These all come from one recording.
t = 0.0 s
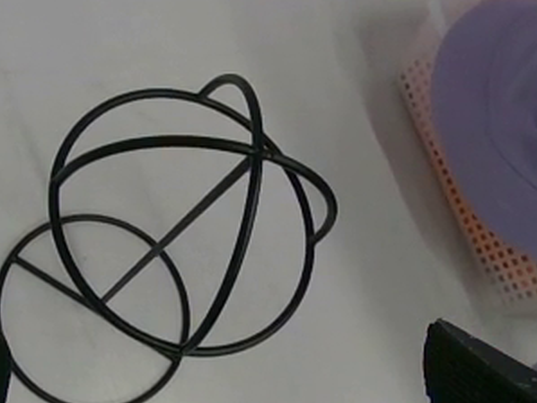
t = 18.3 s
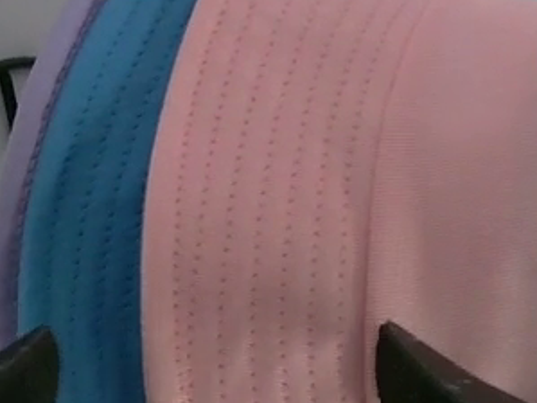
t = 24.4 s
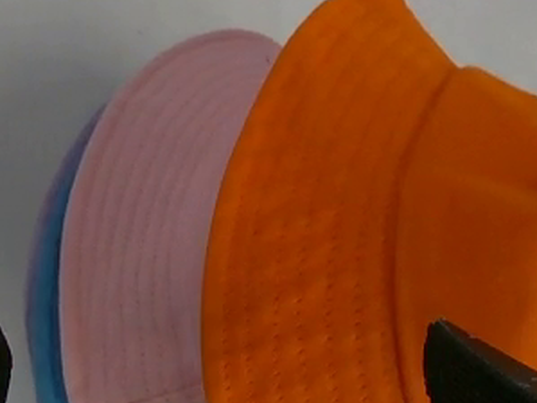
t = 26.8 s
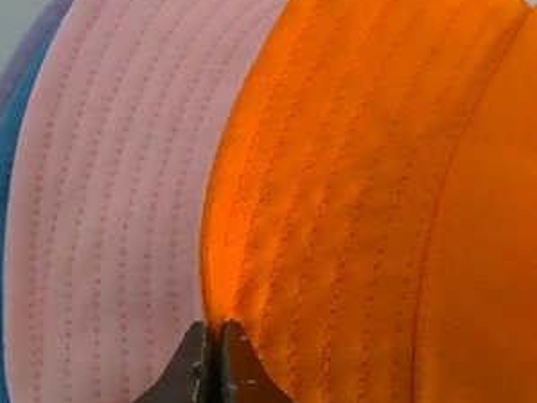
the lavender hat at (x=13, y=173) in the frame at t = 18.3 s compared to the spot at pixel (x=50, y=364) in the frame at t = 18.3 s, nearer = spot at pixel (x=50, y=364) in the frame at t = 18.3 s
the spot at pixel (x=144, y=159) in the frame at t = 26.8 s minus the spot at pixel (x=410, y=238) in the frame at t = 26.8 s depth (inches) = 1.1
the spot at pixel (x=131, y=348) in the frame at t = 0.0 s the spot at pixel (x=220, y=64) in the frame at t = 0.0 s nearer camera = spot at pixel (x=131, y=348) in the frame at t = 0.0 s
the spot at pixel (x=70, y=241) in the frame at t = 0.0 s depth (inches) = 19.7
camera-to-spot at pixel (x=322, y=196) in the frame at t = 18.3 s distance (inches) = 6.3
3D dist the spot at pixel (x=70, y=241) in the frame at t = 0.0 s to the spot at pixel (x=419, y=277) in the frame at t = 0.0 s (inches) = 13.1
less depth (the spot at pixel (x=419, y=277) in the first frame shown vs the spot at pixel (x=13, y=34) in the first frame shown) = spot at pixel (x=13, y=34) in the first frame shown
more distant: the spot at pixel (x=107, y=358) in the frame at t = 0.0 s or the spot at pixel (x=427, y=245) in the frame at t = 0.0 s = spot at pixel (x=427, y=245) in the frame at t = 0.0 s
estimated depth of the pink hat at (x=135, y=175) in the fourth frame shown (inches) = 7.3
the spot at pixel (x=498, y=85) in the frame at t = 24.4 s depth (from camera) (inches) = 8.7
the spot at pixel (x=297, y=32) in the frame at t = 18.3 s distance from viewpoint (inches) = 6.8
